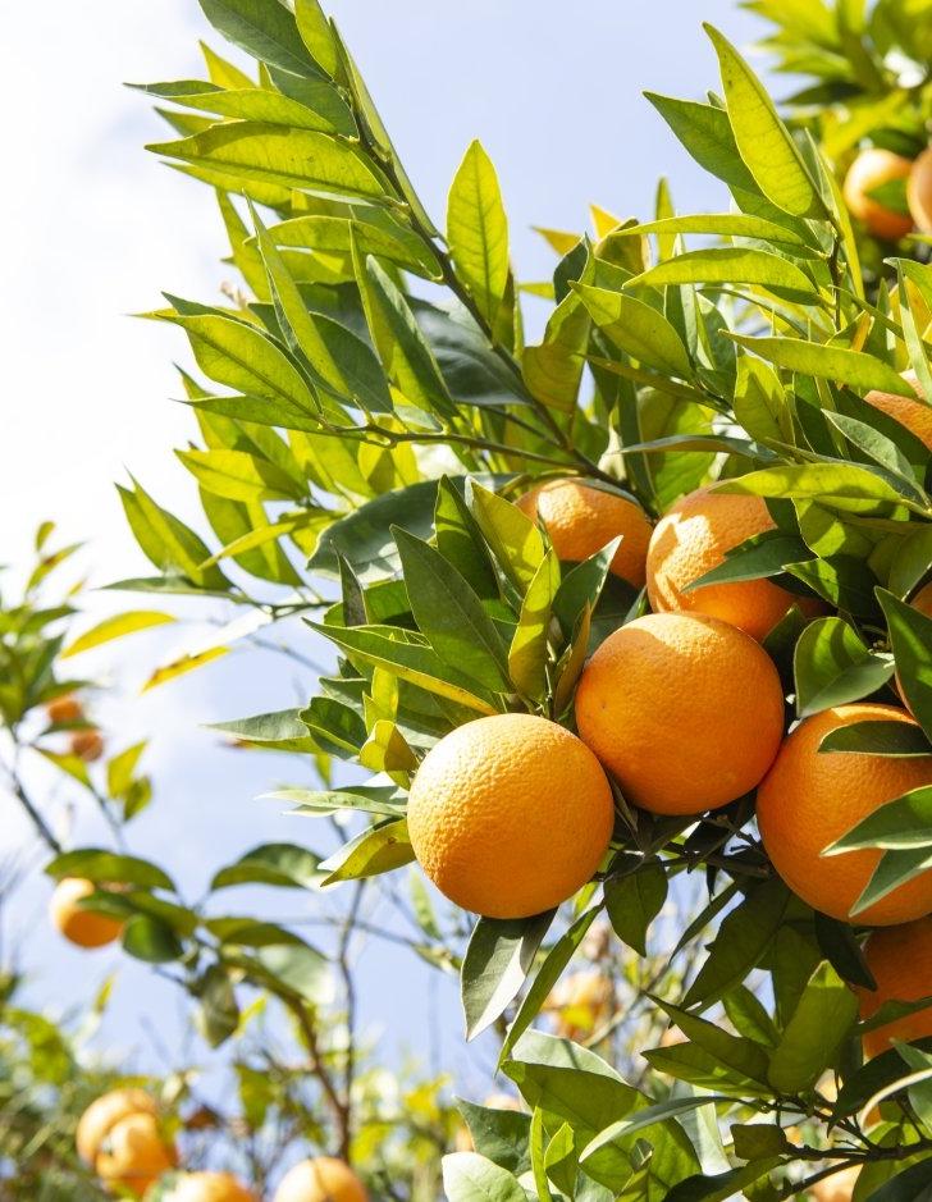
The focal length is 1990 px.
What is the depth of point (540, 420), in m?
0.851
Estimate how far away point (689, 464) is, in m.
0.828
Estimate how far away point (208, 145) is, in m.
0.766
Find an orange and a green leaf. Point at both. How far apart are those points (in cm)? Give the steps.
Orange: at (681, 711), depth ~ 67.9 cm
Green leaf: at (279, 159), depth ~ 78.6 cm
Difference across the image ~ 25.8 cm
Depth difference = 78.6 - 67.9 = 10.7 cm
Total distance = sqrt(difference across the image**2 + depth difference**2) = sqrt(25.8**2 + 10.7**2) = 27.9 cm
